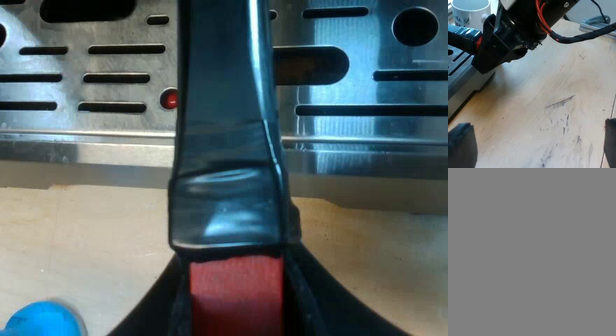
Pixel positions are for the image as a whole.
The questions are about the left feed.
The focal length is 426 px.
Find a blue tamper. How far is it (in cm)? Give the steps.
Location: (42, 318)
Edges: (10, 317), (82, 317)
Apparent size = 82 - 10 = 72 px
Actual size: about 4.0 cm
Distance from the camera = focal length * actual size / apparent size = 426 * 4.0 / 72 = 23.7 cm
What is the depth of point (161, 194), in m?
0.259
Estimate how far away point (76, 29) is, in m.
0.228
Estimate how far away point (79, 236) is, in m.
0.263
